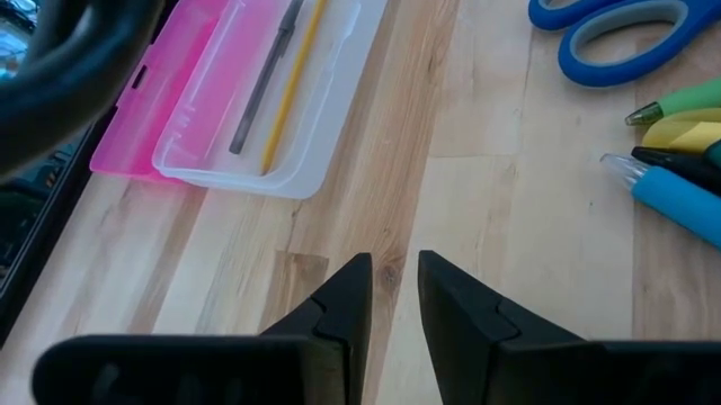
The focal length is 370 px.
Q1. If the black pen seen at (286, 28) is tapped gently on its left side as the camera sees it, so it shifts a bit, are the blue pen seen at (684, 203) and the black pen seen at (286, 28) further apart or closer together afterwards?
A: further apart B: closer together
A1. B: closer together

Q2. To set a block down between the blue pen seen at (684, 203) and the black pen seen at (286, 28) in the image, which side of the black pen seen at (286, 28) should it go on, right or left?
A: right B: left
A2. A: right

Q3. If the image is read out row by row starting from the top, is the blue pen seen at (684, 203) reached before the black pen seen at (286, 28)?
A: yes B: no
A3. B: no

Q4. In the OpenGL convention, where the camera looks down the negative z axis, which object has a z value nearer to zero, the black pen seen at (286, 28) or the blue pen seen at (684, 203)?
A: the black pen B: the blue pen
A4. B: the blue pen

